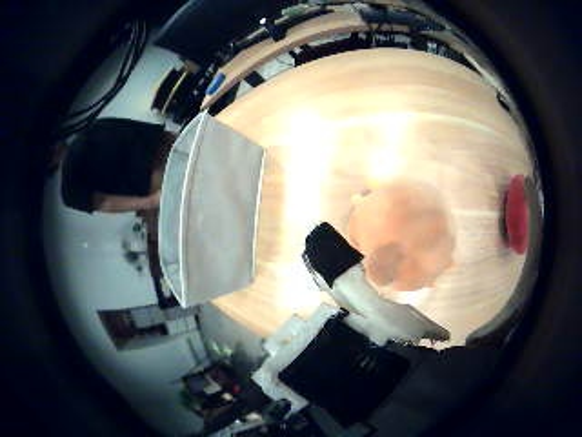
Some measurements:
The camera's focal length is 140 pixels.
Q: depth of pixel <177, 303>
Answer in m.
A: It's roughly 1.698 m from the lens.
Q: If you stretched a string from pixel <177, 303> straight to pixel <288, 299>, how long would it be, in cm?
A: 278.8 cm or so.
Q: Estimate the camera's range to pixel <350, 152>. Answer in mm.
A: The depth is 204 mm.
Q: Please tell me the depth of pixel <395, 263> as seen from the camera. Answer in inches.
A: Looks like 3.7 in.
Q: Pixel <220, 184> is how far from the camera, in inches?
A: Somewhere near 8.4 in.
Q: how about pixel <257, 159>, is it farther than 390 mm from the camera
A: no
